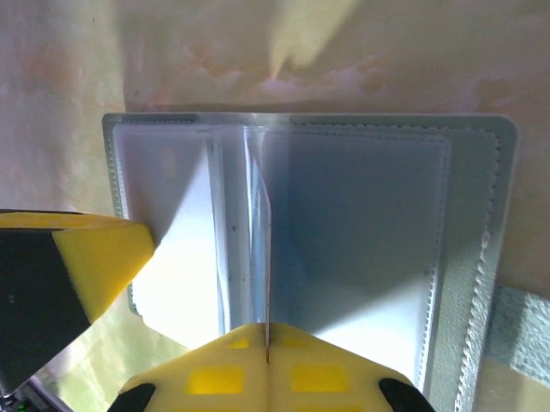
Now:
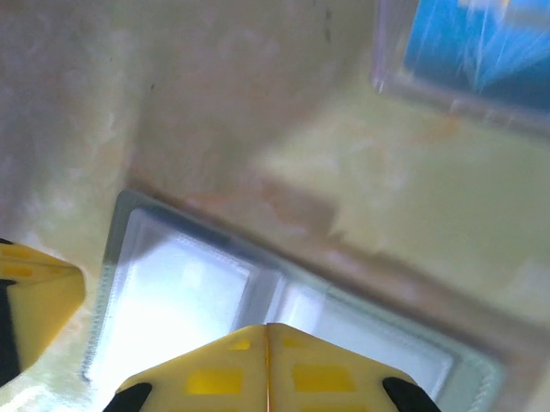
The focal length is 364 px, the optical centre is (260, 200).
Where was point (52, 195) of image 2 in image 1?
[70, 164]
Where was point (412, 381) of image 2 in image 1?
on the gripper
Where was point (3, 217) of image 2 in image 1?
[52, 203]
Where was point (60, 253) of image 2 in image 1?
[90, 212]
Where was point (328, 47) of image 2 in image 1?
out of view
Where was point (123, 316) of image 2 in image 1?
hidden
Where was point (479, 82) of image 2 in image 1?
out of view
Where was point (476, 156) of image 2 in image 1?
out of view
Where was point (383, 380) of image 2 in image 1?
on the gripper
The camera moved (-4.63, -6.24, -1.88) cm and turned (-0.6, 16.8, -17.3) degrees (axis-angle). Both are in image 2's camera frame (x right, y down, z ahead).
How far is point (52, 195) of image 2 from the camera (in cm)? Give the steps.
In image 1: (70, 164)
Lens distortion: small
With the camera's turn undone = (70, 164) rotated by (0.6, -16.8, 17.3) degrees = (-68, 65)
Parallax in y = 65 - 195 = -130 px
Pixels from centre = 65 - 200 = -135 px
Depth = (focal length * move down - pixels from centre * move ahead) / parallax = (364 * (-6.24) - (-135) * (-1.88)) / (-130) = (-2271.36 - 253.8) / (-130) = -2525.16 / (-130) = 19.4 cm
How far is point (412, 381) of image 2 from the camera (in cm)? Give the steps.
In image 1: it moves with the camera, so can't triangulate
Depth ~ 6.3 cm
